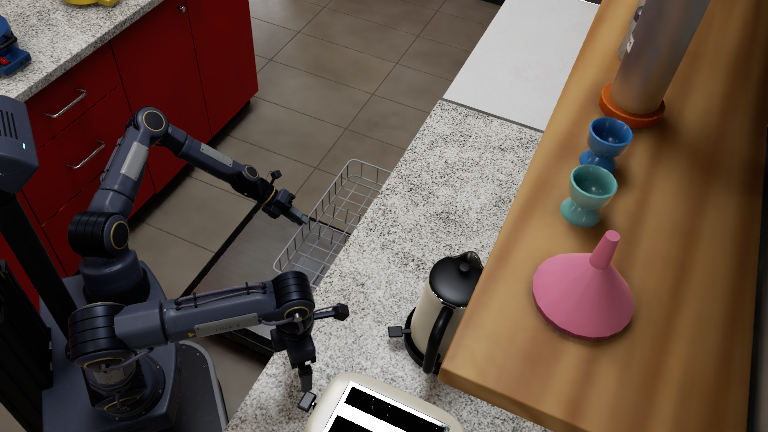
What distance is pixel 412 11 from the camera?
3.919 meters

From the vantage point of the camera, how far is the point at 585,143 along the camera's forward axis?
725 millimetres

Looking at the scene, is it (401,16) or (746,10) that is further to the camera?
(401,16)

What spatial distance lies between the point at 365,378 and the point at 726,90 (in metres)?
0.699

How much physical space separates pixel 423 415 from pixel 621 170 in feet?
1.811

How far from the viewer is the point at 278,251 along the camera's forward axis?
2424 millimetres

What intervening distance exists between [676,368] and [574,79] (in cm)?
40.3

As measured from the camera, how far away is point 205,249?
2.615 meters

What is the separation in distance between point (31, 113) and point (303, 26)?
2082 millimetres

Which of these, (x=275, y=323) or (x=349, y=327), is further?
(x=349, y=327)

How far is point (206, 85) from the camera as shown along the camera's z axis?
8.909ft

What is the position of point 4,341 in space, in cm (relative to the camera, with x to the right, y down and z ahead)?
(-78.0, 25.8, 130.4)

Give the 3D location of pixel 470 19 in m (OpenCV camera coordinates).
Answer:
(0.531, -1.207, 3.898)

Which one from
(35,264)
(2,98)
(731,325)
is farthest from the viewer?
(35,264)

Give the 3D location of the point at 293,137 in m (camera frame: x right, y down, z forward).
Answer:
(-0.442, -0.383, 3.096)

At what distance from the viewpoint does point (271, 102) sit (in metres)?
3.263

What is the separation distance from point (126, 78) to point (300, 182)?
2.975ft

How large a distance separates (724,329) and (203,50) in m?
2.420

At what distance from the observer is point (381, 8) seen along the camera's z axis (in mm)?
3920

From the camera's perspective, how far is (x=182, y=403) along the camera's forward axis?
75.36 inches

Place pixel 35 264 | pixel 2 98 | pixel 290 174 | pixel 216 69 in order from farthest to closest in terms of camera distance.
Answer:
1. pixel 290 174
2. pixel 216 69
3. pixel 35 264
4. pixel 2 98

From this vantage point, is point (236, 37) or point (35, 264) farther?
point (236, 37)

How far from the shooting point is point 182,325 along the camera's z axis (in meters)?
1.023
